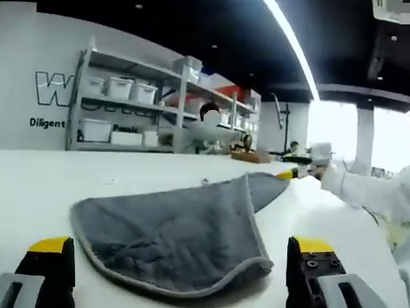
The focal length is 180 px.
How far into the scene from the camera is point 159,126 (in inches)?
126.27

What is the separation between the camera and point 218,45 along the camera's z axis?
319.8 centimetres

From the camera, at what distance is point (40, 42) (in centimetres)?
137.2

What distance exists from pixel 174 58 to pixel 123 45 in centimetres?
113.4

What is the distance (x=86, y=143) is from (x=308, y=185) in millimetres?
2152

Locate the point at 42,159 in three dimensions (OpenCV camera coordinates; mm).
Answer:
(-566, 18, 467)

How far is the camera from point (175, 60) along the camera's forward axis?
3.015 m

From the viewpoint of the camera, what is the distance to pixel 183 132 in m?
1.872

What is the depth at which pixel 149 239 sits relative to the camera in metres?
0.182

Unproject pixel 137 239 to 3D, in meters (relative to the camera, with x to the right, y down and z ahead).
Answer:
(-0.070, 0.093, 0.176)

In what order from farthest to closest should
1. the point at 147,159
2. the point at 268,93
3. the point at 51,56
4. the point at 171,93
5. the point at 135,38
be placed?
1. the point at 268,93
2. the point at 171,93
3. the point at 135,38
4. the point at 51,56
5. the point at 147,159

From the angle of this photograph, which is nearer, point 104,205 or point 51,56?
point 104,205

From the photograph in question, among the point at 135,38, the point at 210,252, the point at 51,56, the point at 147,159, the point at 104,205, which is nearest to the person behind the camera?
the point at 210,252

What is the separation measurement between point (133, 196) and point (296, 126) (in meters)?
6.564

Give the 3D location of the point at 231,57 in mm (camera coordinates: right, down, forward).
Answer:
(653, -2121, 3670)

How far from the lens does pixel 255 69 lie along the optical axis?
4177 mm

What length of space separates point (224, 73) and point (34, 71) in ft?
13.866

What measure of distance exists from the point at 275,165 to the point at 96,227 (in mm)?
1420

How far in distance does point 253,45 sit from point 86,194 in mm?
3764

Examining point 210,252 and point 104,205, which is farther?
point 104,205

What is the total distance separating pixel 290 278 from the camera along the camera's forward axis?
0.077 metres

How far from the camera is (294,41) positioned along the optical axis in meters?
2.278

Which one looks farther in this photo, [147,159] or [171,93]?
[171,93]
